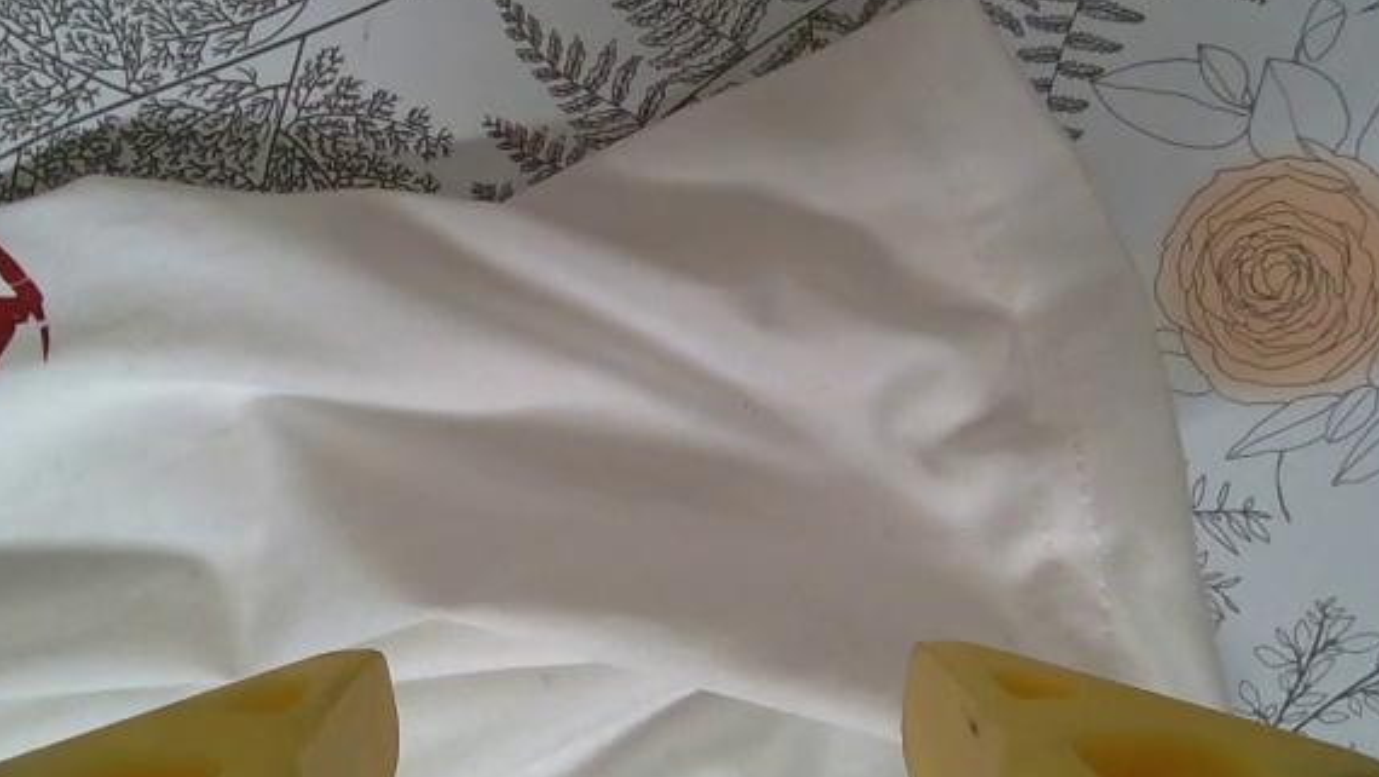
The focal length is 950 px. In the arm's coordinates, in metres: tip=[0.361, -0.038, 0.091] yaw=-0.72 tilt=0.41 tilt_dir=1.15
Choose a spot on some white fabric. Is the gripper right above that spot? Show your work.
White fabric: at (644, 446)
Going straight down, the gripper lands at: (695, 527)
Error right in the picture ≈ -0.008 m
Error up in the picture ≈ 0.013 m
Picture right, in the arm's axes = (cos(yaw), sin(yaw)) = (cos(-0.72), sin(-0.72)) = (0.752, -0.659)
Picture up, in the arm's axes = (-sin(yaw), cos(yaw)) = (0.659, 0.752)
Move = error right × picture right + error up × picture up = -0.008 × (0.752, -0.659) + 0.013 × (0.659, 0.752) = (0.003, 0.015) m
New position = tip + move = (0.361, -0.038) + (0.003, 0.015) = (0.364, -0.023) m
Length of the move = √(0.003² + 0.015²) = 0.015 m
Lined up (within 0.02 m)? 0.015 < 0.02, so yes
